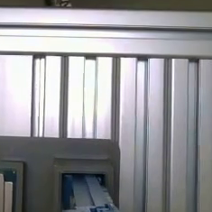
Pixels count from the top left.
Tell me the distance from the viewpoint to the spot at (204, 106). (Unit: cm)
That's 28.4 cm.

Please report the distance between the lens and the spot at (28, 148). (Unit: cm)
Around 25.9 cm.

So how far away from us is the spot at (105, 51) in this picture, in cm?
27.6 cm.

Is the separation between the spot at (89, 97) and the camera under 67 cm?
Yes

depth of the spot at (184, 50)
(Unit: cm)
The depth is 28.3 cm.

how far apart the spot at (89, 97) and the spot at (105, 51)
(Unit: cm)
Roughly 3.7 cm.

